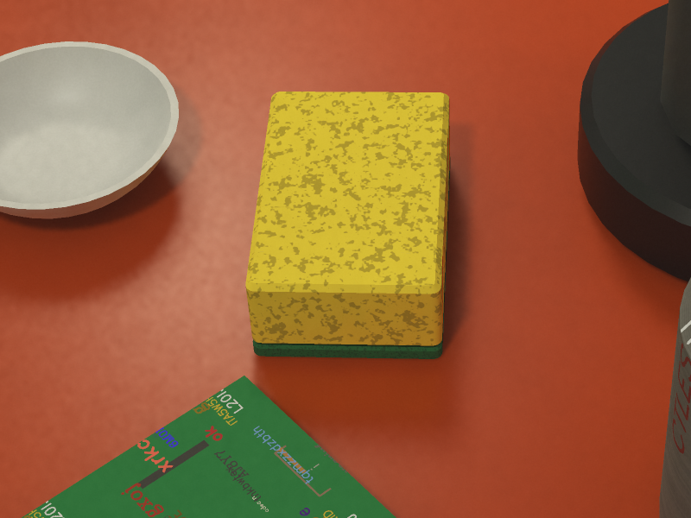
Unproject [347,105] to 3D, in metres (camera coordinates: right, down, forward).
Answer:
(0.001, -0.056, 0.721)

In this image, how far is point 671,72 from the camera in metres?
0.694

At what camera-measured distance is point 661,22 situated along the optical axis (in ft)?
2.449

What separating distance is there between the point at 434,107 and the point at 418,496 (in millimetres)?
154

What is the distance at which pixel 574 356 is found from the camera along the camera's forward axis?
679 millimetres

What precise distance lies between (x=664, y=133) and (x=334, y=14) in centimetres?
17.2

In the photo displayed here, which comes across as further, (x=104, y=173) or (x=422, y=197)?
(x=104, y=173)

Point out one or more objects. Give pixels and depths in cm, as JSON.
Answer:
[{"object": "bowl", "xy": [79, 127], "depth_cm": 76.8}]

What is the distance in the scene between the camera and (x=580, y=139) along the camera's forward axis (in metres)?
0.723

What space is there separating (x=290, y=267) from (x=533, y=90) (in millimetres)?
160

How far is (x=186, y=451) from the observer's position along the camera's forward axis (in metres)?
0.643

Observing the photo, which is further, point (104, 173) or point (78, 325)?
point (104, 173)

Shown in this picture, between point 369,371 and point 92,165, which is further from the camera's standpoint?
point 92,165

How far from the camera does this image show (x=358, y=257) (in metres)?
0.667

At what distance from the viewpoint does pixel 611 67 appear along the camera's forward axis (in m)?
0.730

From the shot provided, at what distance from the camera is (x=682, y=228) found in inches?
26.73

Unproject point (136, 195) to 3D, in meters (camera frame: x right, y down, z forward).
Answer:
(-0.079, -0.024, 0.746)

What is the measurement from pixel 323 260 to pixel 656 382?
12.1 centimetres
